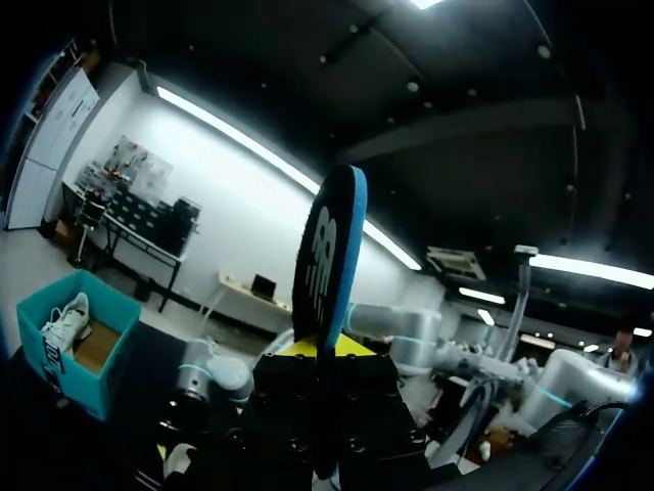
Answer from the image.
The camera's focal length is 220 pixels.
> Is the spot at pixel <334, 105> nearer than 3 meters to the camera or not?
yes
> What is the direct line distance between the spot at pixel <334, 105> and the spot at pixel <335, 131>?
~0.50 meters
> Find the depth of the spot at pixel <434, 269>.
Around 4.33 meters.
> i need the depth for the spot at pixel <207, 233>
2.66 meters, roughly.
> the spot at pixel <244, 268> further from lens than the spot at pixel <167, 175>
yes
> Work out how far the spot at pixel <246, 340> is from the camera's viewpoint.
About 2.80 meters from the camera.
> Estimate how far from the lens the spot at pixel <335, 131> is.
2.78 meters from the camera.
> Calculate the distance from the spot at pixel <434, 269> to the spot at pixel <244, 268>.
Estimated: 3.81 meters.
